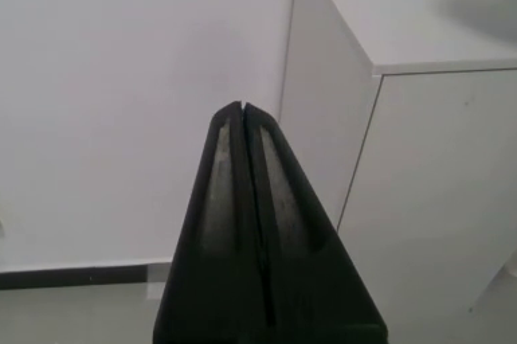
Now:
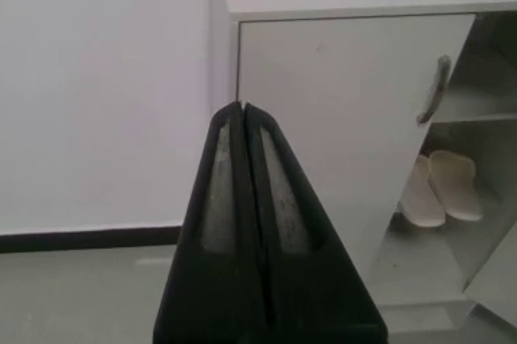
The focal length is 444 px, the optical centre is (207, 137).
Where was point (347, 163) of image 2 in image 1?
[465, 222]
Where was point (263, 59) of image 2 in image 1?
[403, 117]
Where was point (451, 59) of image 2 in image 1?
out of view
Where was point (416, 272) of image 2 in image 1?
[494, 316]
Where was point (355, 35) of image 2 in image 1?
[515, 89]
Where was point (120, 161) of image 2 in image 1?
[170, 196]
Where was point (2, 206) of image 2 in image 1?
[38, 241]
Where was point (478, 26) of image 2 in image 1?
out of view
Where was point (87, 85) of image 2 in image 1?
[143, 118]
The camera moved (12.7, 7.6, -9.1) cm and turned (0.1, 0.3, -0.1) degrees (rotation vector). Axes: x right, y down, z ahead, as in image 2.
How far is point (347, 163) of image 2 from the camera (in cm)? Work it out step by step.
Same point in image 1: (465, 222)
Lens distortion: small
With the camera's turn undone = (465, 222) rotated by (-0.1, -0.3, 0.1) degrees = (462, 223)
Disparity in x = 462 - 347 = 115 px
Pixels from centre = 462 - 207 = 255 px
Depth = (focal length * move right - pixels from centre * move ahead) / disparity = (444 * 12.7 - 255 * (-9.1)) / 115 = (5638.8 - (-2320.5)) / 115 = 7959.3 / 115 = 69.2 cm
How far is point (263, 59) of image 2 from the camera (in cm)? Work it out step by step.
Same point in image 1: (403, 117)
Lens distortion: small
With the camera's turn undone = (403, 117) rotated by (-0.1, -0.3, 0.1) degrees = (400, 118)
Disparity in x = 400 - 263 = 137 px
Pixels from centre = 400 - 207 = 193 px
Depth = (focal length * move right - pixels from centre * move ahead) / disparity = (444 * 12.7 - 193 * (-9.1)) / 137 = (5638.8 - (-1756.3)) / 137 = 7395.1 / 137 = 54.0 cm
